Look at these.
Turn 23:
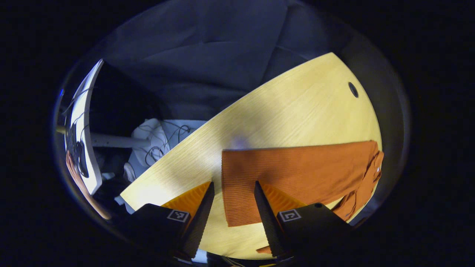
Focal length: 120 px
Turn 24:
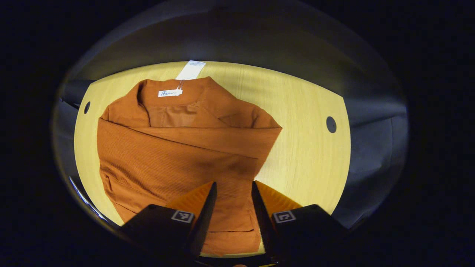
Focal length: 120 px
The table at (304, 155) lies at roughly 242 mm from the camera.
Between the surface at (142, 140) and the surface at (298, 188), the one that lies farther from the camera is the surface at (298, 188).
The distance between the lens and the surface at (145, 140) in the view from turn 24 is 195 mm.
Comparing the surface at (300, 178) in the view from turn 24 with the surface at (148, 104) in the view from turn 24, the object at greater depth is the surface at (300, 178) in the view from turn 24.
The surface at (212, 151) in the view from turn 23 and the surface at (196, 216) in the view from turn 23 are 87 mm apart.
